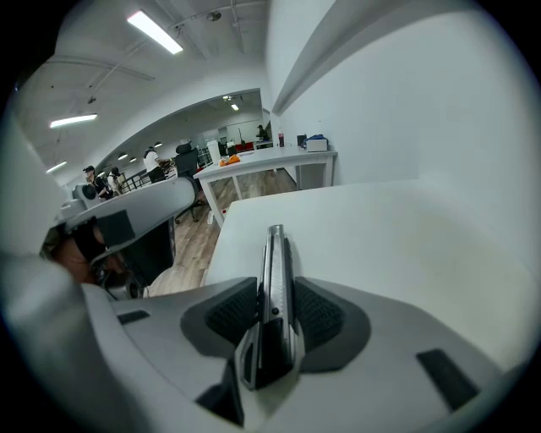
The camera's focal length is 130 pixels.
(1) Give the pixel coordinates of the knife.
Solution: (275, 271)
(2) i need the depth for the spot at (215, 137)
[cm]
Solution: Estimated at 420.3 cm.
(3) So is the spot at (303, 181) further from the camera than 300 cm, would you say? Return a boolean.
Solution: False
